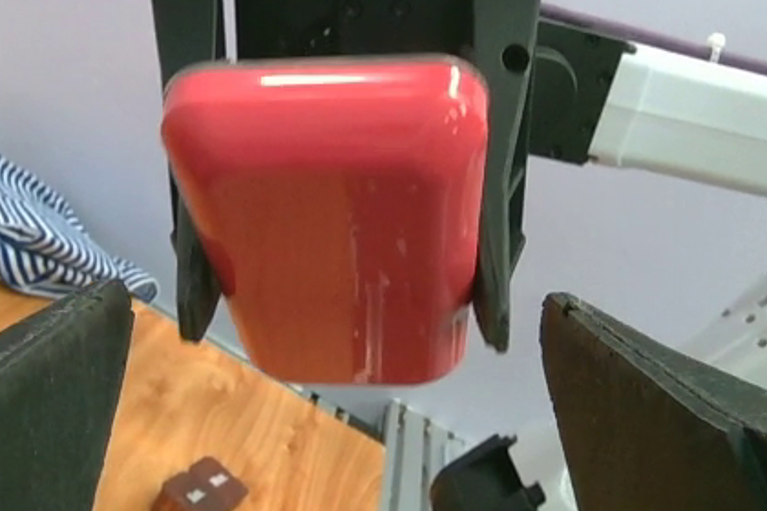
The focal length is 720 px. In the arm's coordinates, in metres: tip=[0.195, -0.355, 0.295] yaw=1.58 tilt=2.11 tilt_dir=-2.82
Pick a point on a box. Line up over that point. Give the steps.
Box: at (331, 216)
Spot straight below the gripper: (330, 303)
Offset right in the picture ≈ -0.009 m
Offset up in the picture ≈ 0.001 m
Picture right, in the arm's axes = (cos(yaw), sin(yaw)) = (cos(1.58), sin(1.58)) = (-0.009, 1.000)
Picture up, in the arm's axes = (-sin(yaw), cos(yaw)) = (-1.000, -0.009)
Move = offset right × picture right + offset up × picture up = -0.009 × (-0.009, 1.000) + 0.001 × (-1.000, -0.009) = (-0.001, -0.009) m
New position = tip + move = (0.195, -0.355) + (-0.001, -0.009) = (0.194, -0.364) m
Distance to move = √((-0.001)² + (-0.009)²) = 0.009 m
Lined up before the move (within 0.02 m)? 0.009 < 0.02, so yes
